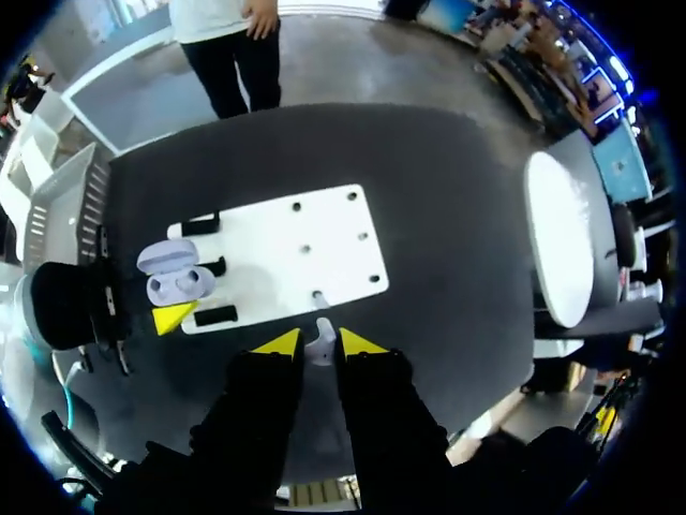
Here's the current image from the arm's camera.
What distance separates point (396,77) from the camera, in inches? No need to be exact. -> approximately 50 in
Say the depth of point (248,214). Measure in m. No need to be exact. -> approximately 0.30 m
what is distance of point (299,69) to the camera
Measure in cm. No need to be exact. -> approximately 120 cm
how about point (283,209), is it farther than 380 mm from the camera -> no
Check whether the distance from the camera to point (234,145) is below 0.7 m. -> yes
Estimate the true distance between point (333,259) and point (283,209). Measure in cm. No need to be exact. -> approximately 10 cm
